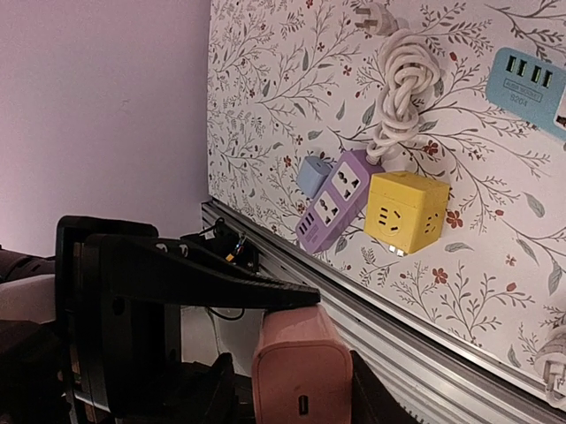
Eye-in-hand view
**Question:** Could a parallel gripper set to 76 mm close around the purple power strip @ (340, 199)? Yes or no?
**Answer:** yes

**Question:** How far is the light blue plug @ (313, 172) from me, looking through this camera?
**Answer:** 386 mm

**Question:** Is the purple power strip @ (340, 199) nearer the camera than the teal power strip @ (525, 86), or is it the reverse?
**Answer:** the teal power strip

